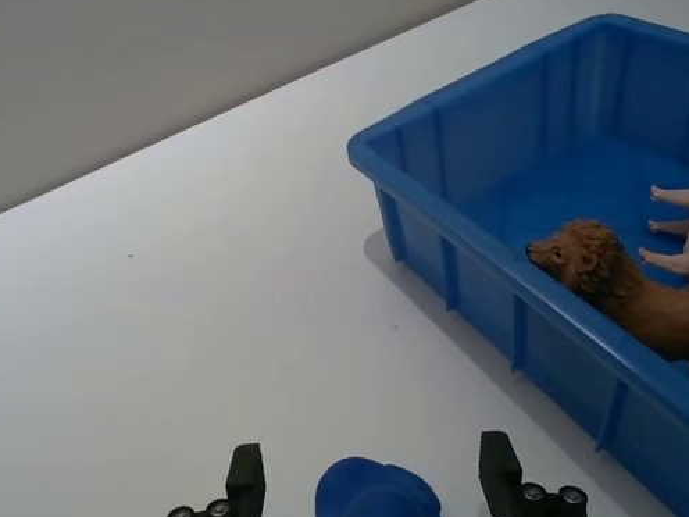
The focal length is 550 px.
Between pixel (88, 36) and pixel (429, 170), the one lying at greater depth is pixel (88, 36).
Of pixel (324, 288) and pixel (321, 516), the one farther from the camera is pixel (324, 288).
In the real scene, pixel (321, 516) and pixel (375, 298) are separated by 13 cm, point to point.
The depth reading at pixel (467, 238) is 20 cm.
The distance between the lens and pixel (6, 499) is 24 cm.
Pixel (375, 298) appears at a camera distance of 29 cm.
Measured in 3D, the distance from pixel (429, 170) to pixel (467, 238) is 10 cm.
